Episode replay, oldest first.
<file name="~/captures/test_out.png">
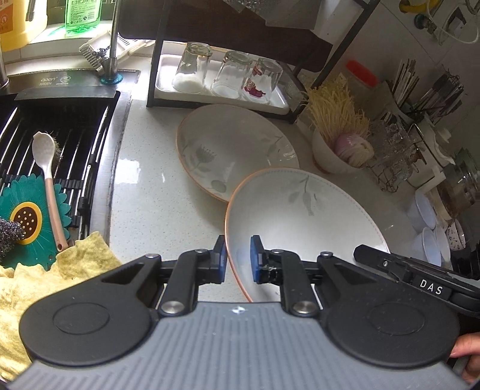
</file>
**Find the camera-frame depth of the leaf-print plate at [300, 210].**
Around 22.9 centimeters.

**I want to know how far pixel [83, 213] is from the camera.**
Around 23.1 centimeters.

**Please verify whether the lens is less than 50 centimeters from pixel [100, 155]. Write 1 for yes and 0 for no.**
1

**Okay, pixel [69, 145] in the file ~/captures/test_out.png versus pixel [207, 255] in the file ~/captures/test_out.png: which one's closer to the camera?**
Pixel [207, 255] in the file ~/captures/test_out.png.

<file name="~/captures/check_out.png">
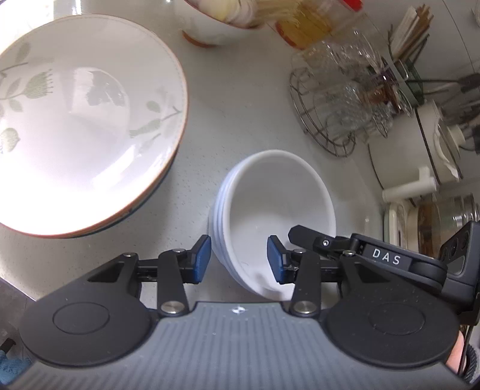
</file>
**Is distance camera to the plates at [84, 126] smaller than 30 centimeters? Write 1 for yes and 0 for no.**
1

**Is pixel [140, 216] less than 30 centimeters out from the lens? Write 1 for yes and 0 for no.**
1

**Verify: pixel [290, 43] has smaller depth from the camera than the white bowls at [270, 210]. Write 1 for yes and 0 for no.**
0

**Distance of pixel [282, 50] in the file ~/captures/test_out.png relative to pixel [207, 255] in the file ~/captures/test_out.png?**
Around 40.8 centimeters.

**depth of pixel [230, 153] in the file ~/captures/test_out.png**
Around 34.3 centimeters.

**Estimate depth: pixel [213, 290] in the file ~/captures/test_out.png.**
Around 22.9 centimeters.

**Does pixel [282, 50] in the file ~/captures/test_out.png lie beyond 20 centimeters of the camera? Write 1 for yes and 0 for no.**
1

